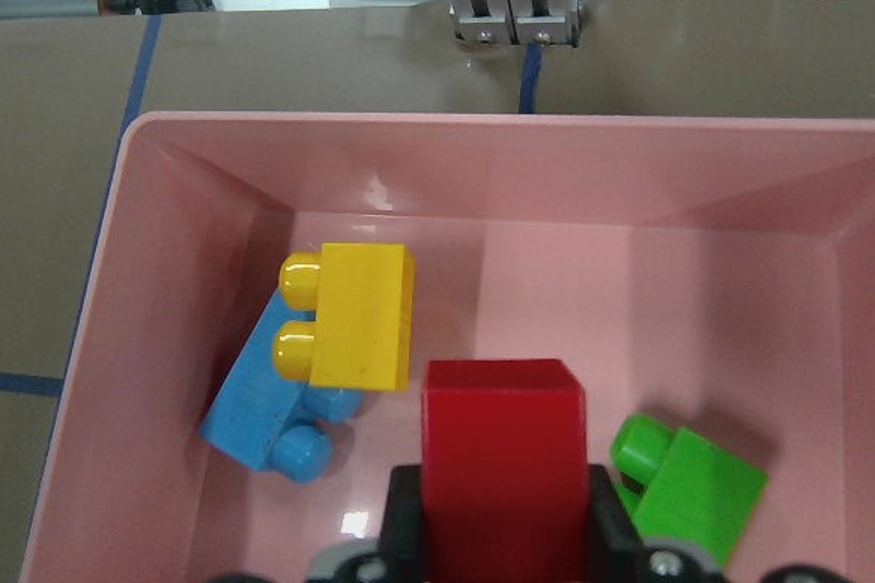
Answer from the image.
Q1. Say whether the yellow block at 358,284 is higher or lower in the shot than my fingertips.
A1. higher

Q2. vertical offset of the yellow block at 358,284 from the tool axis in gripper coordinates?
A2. up: 3.3 cm

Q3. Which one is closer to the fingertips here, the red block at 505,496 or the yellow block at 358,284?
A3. the red block

